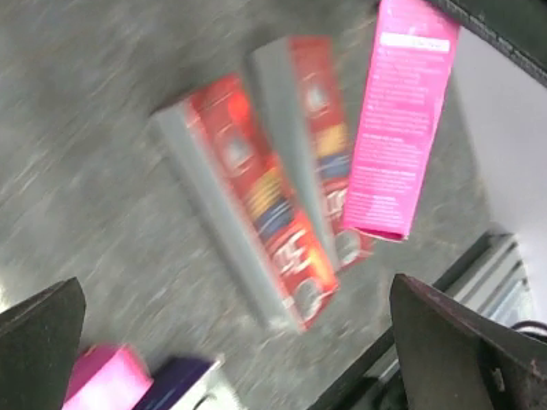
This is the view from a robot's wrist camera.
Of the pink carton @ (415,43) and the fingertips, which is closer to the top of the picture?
The pink carton @ (415,43).

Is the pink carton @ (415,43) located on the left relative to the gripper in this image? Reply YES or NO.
NO

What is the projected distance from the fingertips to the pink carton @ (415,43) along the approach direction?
Roughly 11.4 cm.

